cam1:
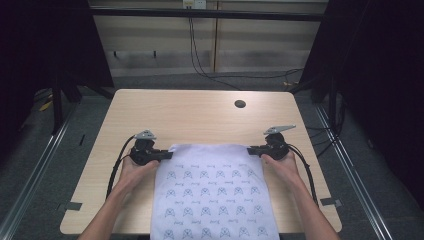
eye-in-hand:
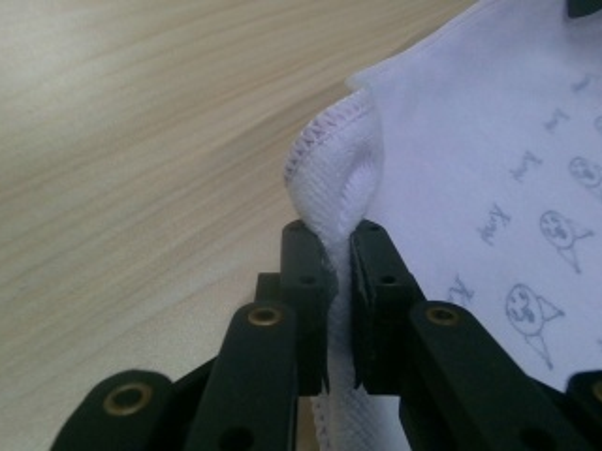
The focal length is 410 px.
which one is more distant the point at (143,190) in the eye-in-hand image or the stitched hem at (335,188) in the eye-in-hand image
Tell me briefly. I'd go with the point at (143,190) in the eye-in-hand image.
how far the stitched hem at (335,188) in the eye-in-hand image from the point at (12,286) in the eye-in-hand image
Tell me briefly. My estimate is 9.7 cm.
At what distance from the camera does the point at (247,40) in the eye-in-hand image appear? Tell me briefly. 20.8 cm from the camera.
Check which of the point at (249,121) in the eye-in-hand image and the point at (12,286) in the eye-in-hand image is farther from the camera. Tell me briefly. The farther one is the point at (249,121) in the eye-in-hand image.
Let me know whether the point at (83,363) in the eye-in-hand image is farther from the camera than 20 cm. no
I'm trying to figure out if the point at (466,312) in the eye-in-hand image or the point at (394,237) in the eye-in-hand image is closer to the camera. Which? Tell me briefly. The point at (466,312) in the eye-in-hand image is the nearer one.
